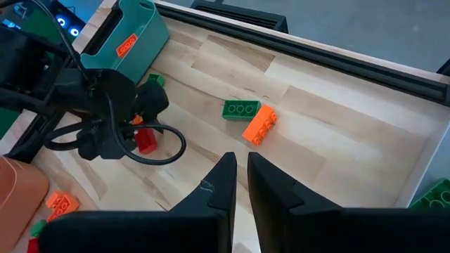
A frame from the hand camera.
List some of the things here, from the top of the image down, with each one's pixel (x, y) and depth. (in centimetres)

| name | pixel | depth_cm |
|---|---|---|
| teal plastic bin | [141, 18] | 59.0 |
| green toy brick | [240, 110] | 40.7 |
| orange toy brick | [265, 119] | 36.5 |
| pink plastic bin | [23, 187] | 48.6 |
| orange toy brick | [64, 203] | 48.0 |
| green toy brick | [36, 229] | 47.3 |

